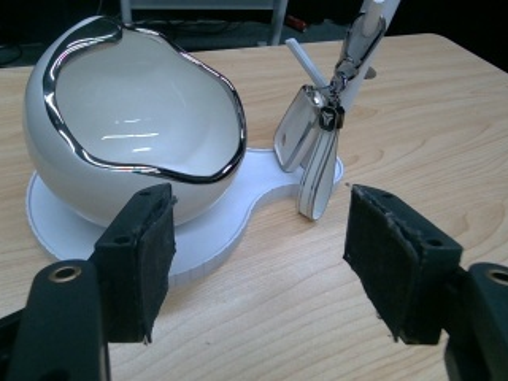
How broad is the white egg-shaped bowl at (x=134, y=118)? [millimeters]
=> Approx. 120 millimeters
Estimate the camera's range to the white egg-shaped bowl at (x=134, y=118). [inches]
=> Approx. 10.2 inches
